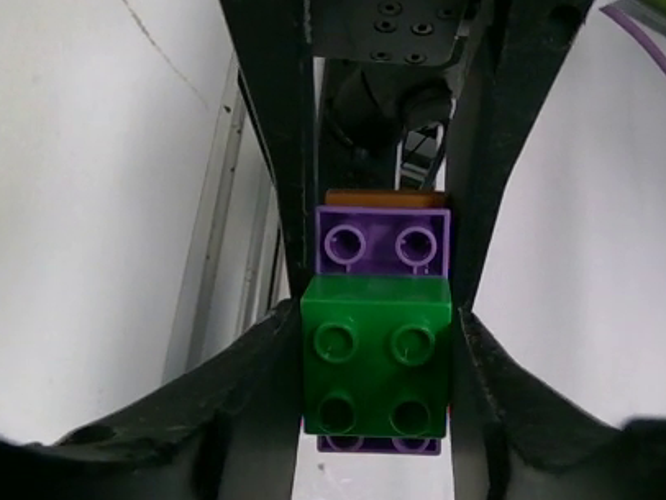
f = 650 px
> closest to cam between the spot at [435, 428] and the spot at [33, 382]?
the spot at [435, 428]
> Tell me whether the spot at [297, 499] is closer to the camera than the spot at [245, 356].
no
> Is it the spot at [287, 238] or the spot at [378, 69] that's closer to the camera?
the spot at [287, 238]
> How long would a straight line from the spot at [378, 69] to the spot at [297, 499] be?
28.3cm
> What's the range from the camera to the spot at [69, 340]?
39.9cm
